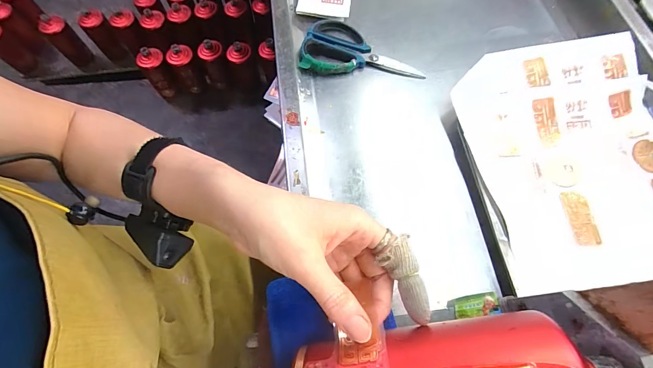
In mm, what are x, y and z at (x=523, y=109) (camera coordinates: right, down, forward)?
(237, -90, 392)

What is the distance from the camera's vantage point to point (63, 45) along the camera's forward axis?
1174 millimetres

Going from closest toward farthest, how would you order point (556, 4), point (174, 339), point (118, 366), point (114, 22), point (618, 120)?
1. point (118, 366)
2. point (174, 339)
3. point (618, 120)
4. point (556, 4)
5. point (114, 22)

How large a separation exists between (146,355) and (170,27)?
1.22 m

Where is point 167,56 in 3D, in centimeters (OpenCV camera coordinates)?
(-49.2, -39.4, 100.5)

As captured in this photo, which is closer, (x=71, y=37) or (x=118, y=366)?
(x=118, y=366)

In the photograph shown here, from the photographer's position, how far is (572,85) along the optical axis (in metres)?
0.40

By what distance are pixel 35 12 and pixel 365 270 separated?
1.54 metres

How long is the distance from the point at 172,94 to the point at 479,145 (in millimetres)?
1036

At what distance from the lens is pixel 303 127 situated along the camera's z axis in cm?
39.3

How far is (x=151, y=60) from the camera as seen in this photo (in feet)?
3.33

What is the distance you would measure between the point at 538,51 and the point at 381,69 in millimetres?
189

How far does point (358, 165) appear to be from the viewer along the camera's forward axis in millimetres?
378

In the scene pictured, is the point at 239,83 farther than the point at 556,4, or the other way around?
the point at 239,83

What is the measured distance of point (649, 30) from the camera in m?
0.45

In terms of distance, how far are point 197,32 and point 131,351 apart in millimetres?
1187

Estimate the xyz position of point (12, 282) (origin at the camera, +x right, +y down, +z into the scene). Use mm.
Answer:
(-163, 51, 169)

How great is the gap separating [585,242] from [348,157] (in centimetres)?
26.3

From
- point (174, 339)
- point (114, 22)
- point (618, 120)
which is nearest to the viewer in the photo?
point (174, 339)

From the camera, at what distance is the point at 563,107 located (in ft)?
1.30

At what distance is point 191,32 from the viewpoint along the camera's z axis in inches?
45.13

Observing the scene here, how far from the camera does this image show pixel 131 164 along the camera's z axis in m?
0.27
